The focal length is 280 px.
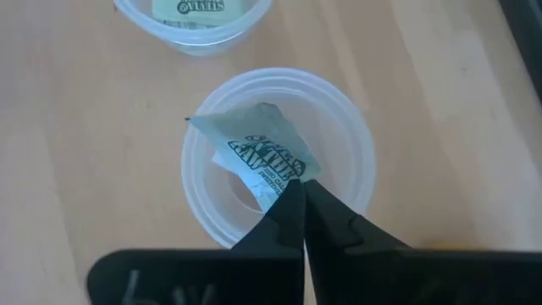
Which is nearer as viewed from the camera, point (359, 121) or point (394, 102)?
point (359, 121)

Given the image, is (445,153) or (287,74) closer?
(287,74)

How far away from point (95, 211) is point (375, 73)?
228mm

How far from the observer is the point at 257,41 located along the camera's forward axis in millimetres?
211

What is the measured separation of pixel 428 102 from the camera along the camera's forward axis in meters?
0.22

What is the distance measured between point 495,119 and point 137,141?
28.1cm

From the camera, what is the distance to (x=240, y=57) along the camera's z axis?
0.21 meters

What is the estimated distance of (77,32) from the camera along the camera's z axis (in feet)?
0.65

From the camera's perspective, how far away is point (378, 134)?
21.0 centimetres

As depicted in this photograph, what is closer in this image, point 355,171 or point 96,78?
point 355,171

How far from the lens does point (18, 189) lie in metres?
0.18

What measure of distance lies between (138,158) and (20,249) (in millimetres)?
90

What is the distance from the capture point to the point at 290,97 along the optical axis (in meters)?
0.17

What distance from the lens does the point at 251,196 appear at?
19.4 cm

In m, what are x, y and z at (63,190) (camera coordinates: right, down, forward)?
(-0.137, 0.025, 0.180)

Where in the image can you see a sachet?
[254, 148]

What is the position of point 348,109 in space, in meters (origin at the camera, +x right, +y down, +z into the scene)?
(0.046, -0.025, 0.158)

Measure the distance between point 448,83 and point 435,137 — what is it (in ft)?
0.16
